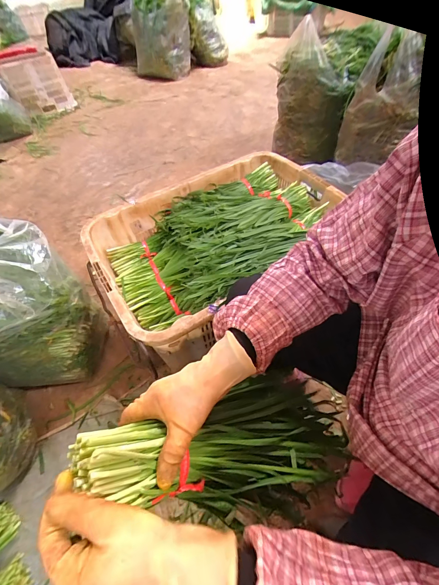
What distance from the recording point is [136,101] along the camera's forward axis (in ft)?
6.695

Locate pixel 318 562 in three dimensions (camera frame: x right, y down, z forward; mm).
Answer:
(85, 233, 239)

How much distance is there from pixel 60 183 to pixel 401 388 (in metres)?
1.733

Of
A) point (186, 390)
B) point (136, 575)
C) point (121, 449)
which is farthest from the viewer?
point (186, 390)

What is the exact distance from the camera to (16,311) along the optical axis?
603 mm

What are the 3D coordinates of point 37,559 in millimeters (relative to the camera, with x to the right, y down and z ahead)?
(-413, 605, 627)

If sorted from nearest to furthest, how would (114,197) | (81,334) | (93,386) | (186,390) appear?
(186,390) < (81,334) < (93,386) < (114,197)

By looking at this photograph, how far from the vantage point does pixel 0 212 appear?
146.1 centimetres

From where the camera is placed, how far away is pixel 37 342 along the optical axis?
27.25 inches

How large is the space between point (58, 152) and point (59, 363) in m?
1.525

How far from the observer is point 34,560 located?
2.039 ft

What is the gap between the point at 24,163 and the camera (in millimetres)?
1670

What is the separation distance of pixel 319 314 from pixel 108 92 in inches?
107.48

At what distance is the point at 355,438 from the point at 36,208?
5.335ft

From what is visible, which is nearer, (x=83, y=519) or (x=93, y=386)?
(x=83, y=519)

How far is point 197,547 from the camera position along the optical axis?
22.6 cm

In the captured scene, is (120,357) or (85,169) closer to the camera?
(120,357)

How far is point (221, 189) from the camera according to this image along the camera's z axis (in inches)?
35.45

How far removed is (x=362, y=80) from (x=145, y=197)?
32.60 inches

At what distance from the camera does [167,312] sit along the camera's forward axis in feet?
2.372

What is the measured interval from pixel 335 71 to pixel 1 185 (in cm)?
177.5

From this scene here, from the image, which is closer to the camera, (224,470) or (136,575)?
(136,575)

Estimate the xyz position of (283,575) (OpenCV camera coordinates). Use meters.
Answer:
(0.051, 0.225, 0.220)
